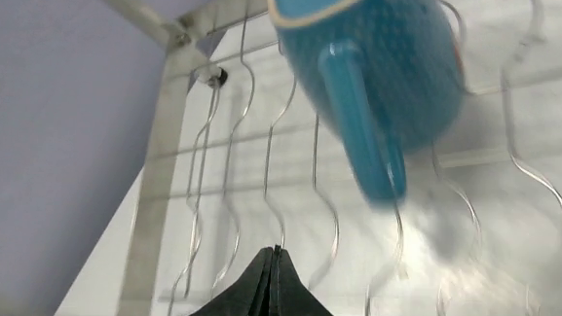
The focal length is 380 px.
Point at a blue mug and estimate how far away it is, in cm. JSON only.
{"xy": [369, 47], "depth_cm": 14.6}
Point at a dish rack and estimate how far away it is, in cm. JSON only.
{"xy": [484, 249], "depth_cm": 23.1}
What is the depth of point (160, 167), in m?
0.330
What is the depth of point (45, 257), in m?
0.447
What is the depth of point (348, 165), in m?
0.298
